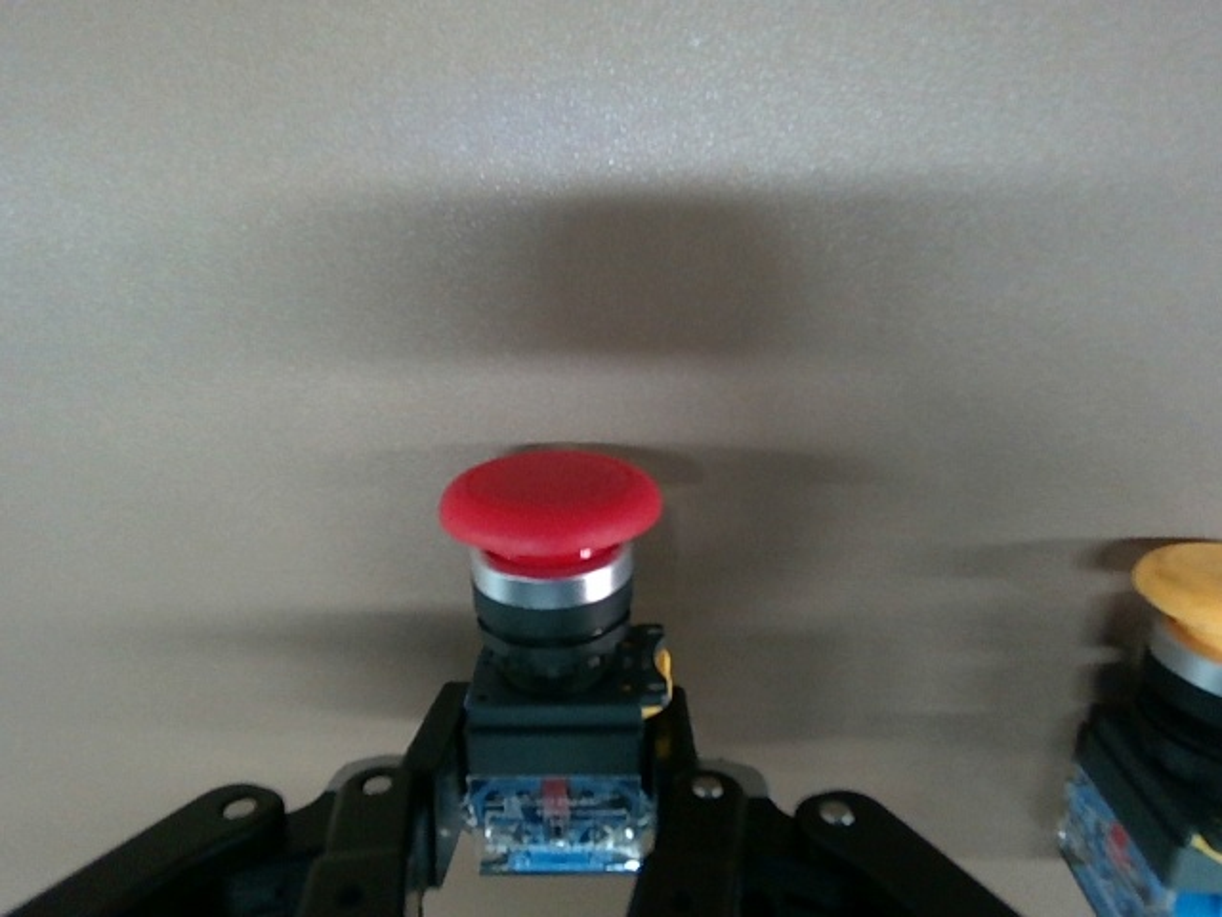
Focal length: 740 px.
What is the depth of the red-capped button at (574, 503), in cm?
13.4
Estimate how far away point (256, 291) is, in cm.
15.1
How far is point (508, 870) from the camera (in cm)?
14.3
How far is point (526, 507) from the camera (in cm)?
12.7
